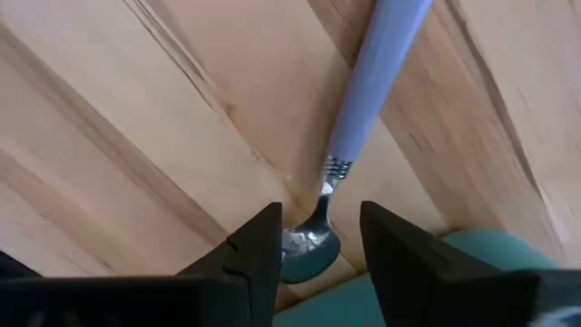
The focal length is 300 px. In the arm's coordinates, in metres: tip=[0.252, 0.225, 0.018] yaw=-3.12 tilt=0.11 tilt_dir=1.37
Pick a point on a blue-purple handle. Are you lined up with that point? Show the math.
Blue-purple handle: pixel (398, 17)
Going straight down, the gripper lands at: (321, 182)
Offset right in the image ≈ 0.021 m
Offset up in the image ≈ 0.066 m
Image right, in the arm's axes = (cos(yaw), sin(yaw)) = (cos(-3.12), sin(-3.12)) = (-1.000, -0.022)
Image up, in the arm's axes = (-sin(yaw), cos(yaw)) = (0.022, -1.000)
Move = offset right × image right + offset up × image up = 0.021 × (-1.000, -0.022) + 0.066 × (0.022, -1.000) = (-0.020, -0.066) m
Goal = tip + move = (0.252, 0.225) + (-0.020, -0.066) = (0.232, 0.159) m
Length of the move = √((-0.020)² + (-0.066)²) = 0.069 m
Lined up (within 0.02 m)? 0.069 ≥ 0.02, so no
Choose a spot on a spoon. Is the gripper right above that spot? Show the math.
Spoon: pixel (311, 244)
Going straight down, the gripper lands at: (321, 182)
Offset right in the image ≈ -0.004 m
Offset up in the image ≈ -0.034 m
Image right, in the arm's axes = (cos(yaw), sin(yaw)) = (cos(-3.12), sin(-3.12)) = (-1.000, -0.022)
Image up, in the arm's axes = (-sin(yaw), cos(yaw)) = (0.022, -1.000)
Move = offset right × image right + offset up × image up = -0.004 × (-1.000, -0.022) + (-0.034) × (0.022, -1.000) = (0.003, 0.034) m
Goal = tip + move = (0.252, 0.225) + (0.003, 0.034) = (0.255, 0.259) m
Length of the move = √(0.003² + 0.034²) = 0.034 m
Lined up (within 0.02 m)? 0.034 ≥ 0.02, so no
